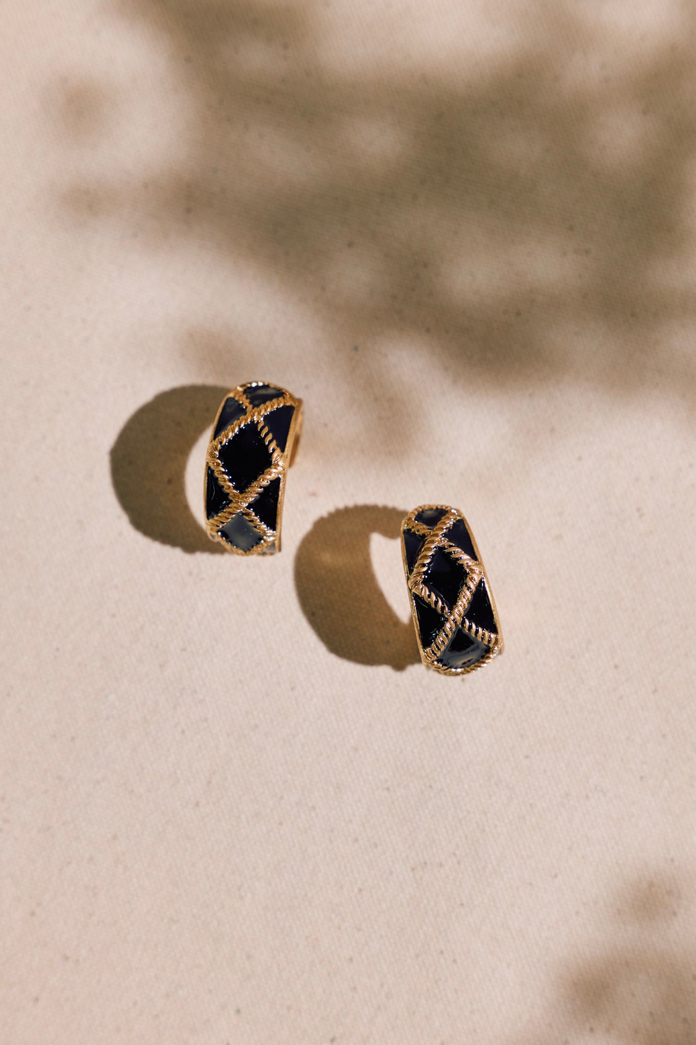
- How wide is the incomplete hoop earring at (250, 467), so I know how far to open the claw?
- about 0.010 m
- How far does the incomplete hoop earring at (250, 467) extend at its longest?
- about 0.022 m
